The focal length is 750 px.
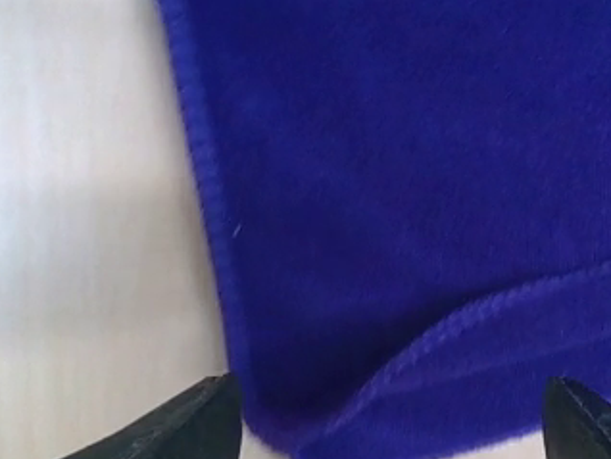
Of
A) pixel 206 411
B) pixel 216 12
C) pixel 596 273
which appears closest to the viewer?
pixel 206 411

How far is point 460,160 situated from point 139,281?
0.087 m

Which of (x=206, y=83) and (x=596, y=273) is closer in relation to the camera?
(x=206, y=83)

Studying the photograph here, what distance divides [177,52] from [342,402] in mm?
98

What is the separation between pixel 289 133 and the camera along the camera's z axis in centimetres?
18.7

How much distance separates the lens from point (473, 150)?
0.192m

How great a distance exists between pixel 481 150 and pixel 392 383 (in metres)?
0.067

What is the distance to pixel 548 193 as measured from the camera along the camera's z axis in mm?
198

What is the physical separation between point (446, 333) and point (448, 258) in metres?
0.020

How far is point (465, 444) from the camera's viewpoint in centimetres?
22.0

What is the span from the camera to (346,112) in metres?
0.187

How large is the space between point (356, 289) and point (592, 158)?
0.073 metres

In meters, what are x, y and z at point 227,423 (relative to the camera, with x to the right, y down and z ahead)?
(-0.014, 0.035, 0.135)

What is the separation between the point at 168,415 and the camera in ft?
0.399

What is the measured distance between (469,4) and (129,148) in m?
0.088

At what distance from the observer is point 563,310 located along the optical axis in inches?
8.12

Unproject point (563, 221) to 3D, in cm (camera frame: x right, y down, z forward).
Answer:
(7.1, -0.3, 20.1)

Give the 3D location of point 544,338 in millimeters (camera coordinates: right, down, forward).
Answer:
(68, 31, 208)

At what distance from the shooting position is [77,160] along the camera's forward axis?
0.613ft

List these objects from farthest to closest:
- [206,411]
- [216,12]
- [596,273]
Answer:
1. [596,273]
2. [216,12]
3. [206,411]

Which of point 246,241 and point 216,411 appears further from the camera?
point 246,241

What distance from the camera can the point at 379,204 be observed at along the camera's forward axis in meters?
0.194

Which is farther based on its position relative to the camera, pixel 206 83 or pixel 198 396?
pixel 206 83
